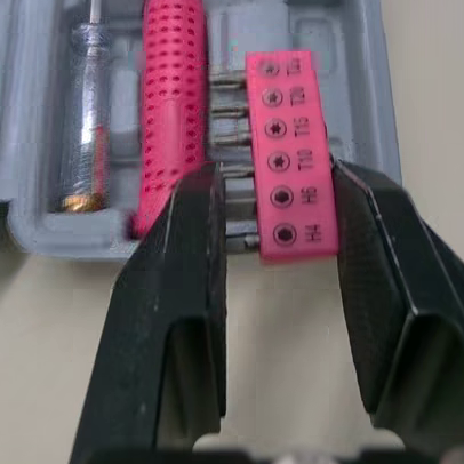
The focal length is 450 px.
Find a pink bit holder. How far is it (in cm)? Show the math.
Position in the image: (284, 153)
Edges: (252, 158), (330, 150)
Span in the image = sqrt((330 - 252)^2 + (158 - 150)^2) = 78 px
True span: about 1.7 cm
Distance from the camera = focal length * true span / span in the image = 450 * 1.7 / 78 = 9.8 cm
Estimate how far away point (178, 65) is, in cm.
14.4
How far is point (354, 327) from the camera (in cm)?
7.8
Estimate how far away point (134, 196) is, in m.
0.142
